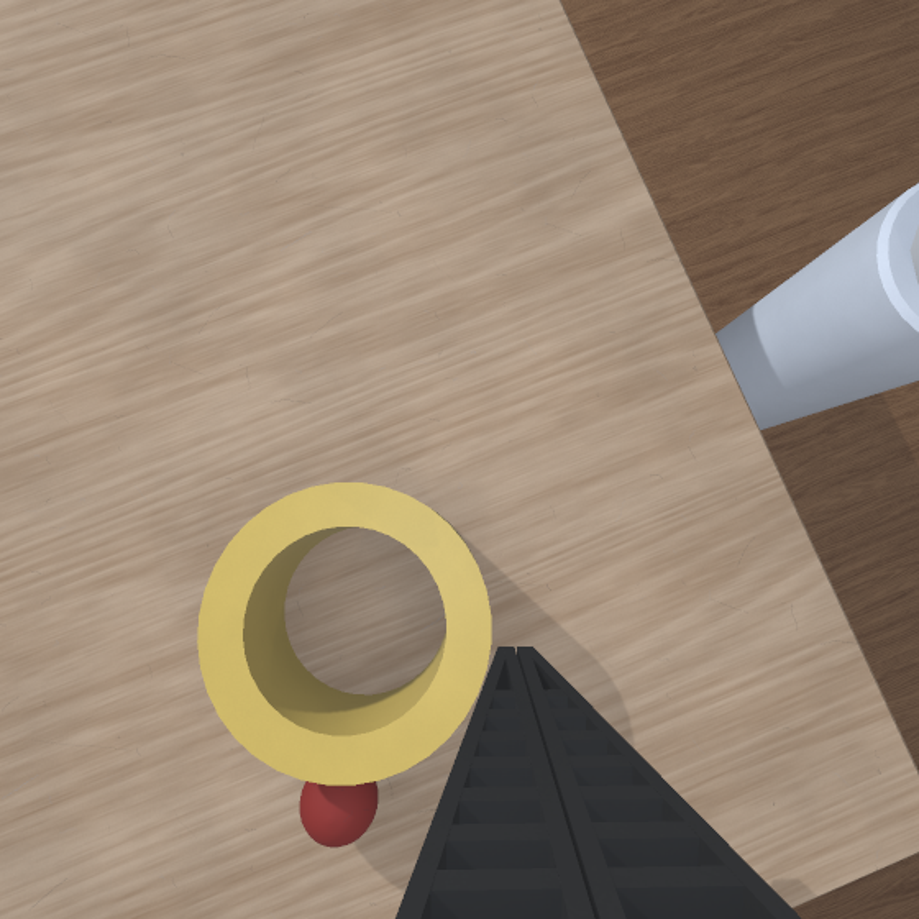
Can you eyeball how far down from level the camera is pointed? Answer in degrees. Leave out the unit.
83
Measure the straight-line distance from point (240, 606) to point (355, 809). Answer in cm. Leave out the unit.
9
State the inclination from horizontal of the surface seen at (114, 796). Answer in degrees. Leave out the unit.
0
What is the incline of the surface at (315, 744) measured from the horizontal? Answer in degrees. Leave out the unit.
0
